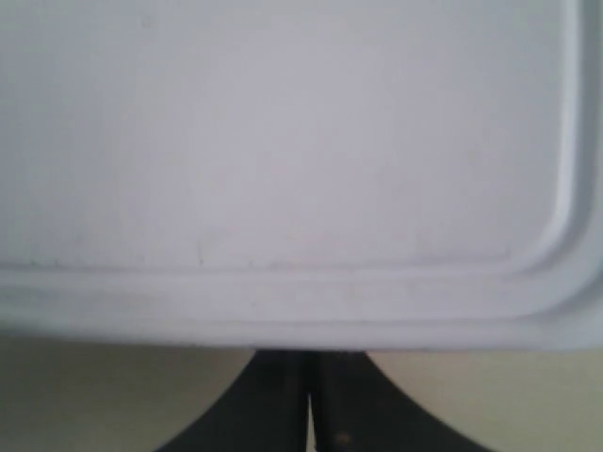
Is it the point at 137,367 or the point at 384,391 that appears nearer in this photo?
the point at 384,391

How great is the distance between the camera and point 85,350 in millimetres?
177

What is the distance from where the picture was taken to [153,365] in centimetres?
16.8

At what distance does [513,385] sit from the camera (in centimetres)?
13.5

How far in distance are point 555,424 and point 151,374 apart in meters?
0.131

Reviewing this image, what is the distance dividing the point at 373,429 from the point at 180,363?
0.115m

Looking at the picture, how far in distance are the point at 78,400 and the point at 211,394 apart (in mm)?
57

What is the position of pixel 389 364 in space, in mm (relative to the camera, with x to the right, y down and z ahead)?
(28, 49, 145)

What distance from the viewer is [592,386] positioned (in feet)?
0.422

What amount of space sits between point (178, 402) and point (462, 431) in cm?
9.5

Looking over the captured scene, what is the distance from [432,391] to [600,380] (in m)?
0.045

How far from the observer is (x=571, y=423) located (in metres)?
0.130

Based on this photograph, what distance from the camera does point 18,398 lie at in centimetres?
18.7

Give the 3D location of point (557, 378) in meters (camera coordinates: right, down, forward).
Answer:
(0.072, 0.048, 0.131)

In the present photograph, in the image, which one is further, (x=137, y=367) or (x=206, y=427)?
(x=137, y=367)

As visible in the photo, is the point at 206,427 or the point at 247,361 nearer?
the point at 206,427

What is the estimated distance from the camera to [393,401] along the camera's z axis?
0.240ft

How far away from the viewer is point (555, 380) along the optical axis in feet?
0.432

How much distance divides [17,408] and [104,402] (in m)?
0.043

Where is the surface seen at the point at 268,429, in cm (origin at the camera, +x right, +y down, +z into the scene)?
(-0.5, 3.1, 6.6)

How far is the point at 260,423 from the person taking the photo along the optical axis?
68mm
